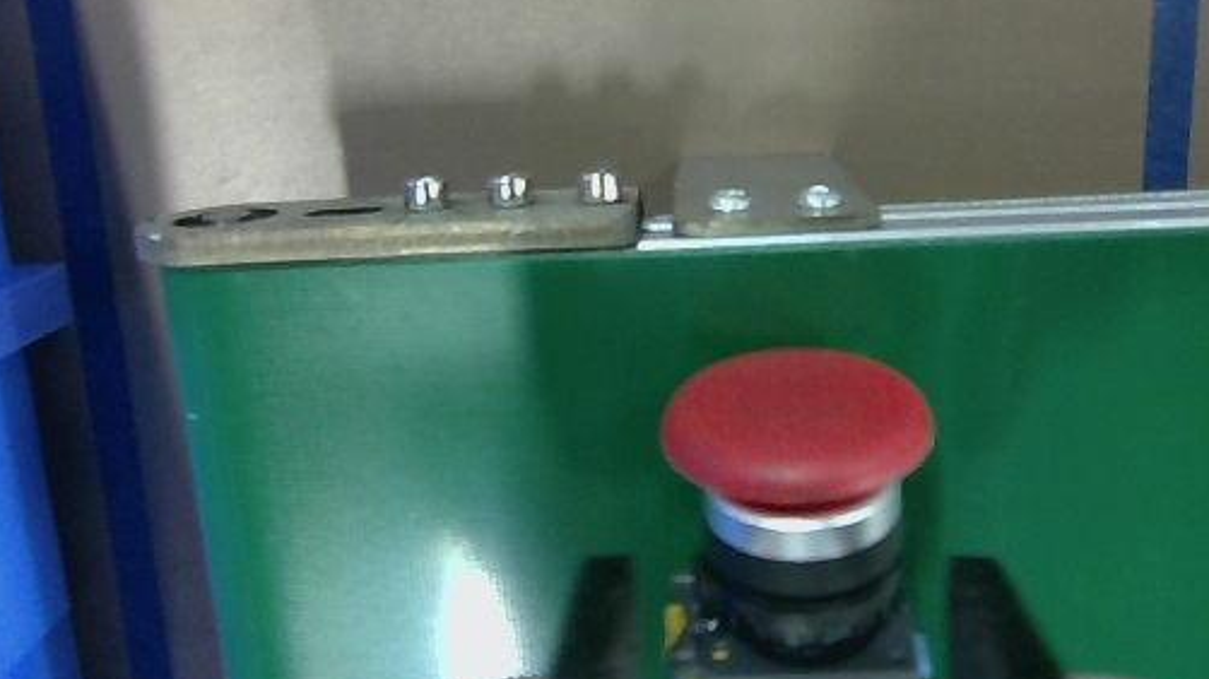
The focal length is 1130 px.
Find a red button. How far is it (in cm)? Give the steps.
Location: (800, 432)
Edge pixels: (663, 430), (933, 430)
Size in pixels = 933 - 663 = 270 px
Actual size ≈ 4.3 cm
Depth = focal length * actual size / size in pixels = 1130 * 4.3 / 270 = 18.0 cm
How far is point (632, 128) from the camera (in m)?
0.253
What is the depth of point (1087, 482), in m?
0.207
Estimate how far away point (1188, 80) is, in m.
0.252
